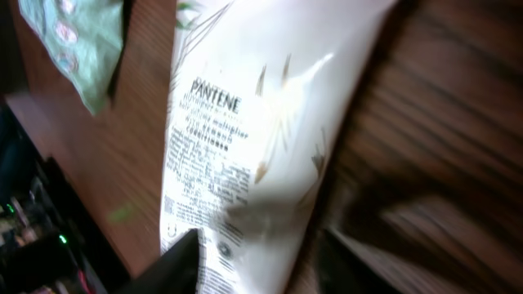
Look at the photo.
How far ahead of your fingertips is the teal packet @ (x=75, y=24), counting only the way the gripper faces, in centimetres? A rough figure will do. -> Roughly 9 cm ahead of the tips.
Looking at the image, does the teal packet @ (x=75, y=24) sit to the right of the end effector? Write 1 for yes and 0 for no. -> 0
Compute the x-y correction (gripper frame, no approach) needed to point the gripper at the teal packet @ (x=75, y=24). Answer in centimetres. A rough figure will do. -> It's 10 cm to the left and 7 cm up.
